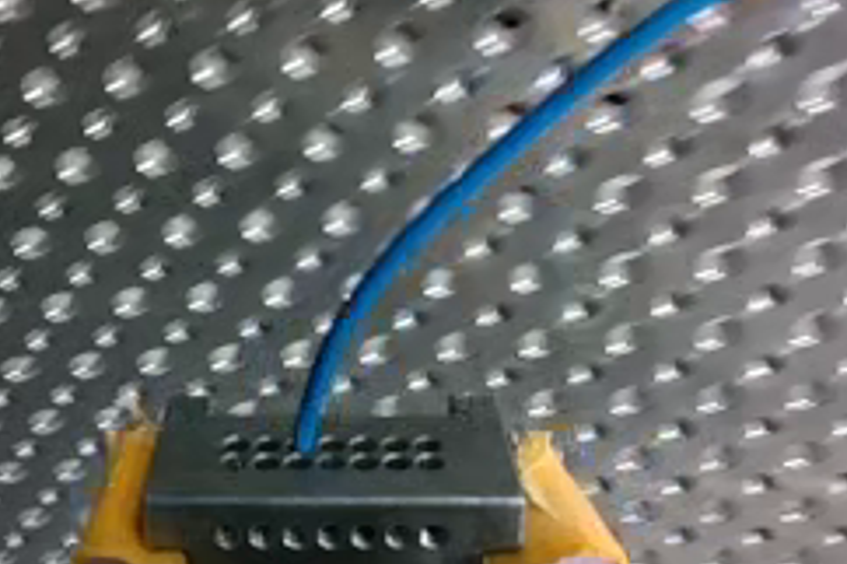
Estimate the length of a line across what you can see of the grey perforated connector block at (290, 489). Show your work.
Real size ≈ 4.0 cm
Endpoints: (148, 491), (519, 487)
Size in pixels = √((519 - 148)² + (491 - 487)²) = 371 px
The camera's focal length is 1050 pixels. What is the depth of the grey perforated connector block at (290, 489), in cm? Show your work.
Distance from the camera = focal length · real size / size in pixels = 1050 · 4.0 / 371 = 11.3 cm
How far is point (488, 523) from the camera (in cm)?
11.2
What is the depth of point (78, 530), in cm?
33.1
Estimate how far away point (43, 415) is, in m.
0.303
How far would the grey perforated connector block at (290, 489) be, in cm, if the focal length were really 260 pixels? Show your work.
Distance from the camera = focal length · real size / size in pixels = 260 · 4.0 / 371 = 2.8 cm
